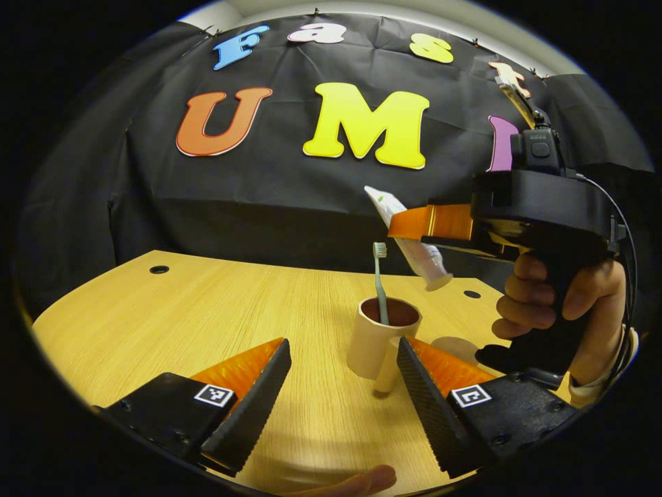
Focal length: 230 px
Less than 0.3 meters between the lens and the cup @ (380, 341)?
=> Yes.
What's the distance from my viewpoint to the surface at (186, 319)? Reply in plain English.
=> The z-distance from the camera to the surface at (186, 319) is 0.267 meters.
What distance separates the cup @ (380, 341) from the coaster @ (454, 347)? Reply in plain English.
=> Straight-line distance, the cup @ (380, 341) to the coaster @ (454, 347): 0.170 meters.
